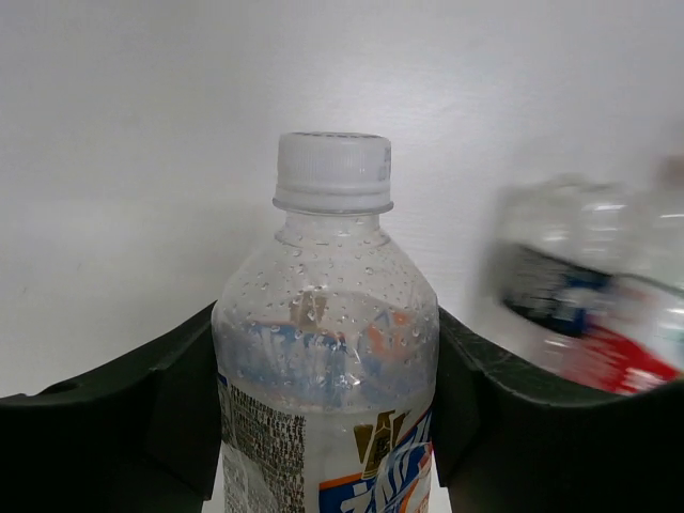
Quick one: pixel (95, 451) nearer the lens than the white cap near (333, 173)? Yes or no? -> yes
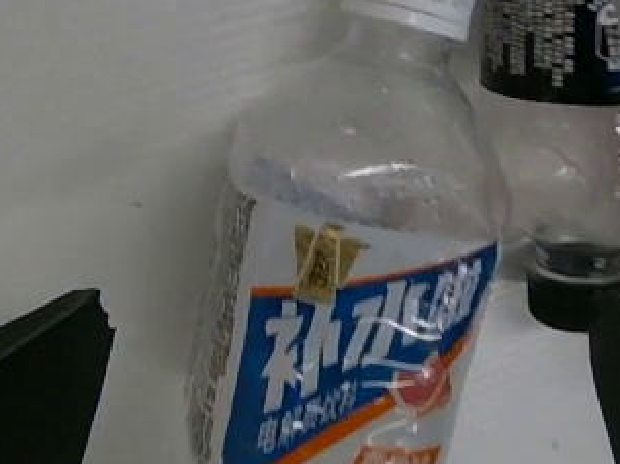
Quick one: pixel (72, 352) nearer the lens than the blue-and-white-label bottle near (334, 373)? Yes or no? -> yes
